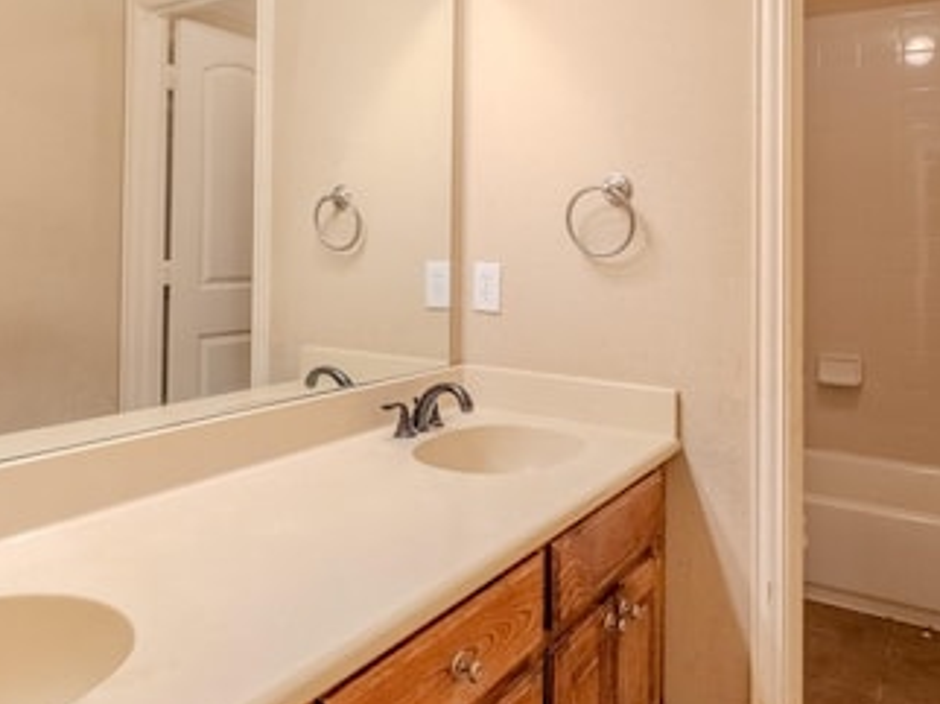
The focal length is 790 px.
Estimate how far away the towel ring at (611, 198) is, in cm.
175.6
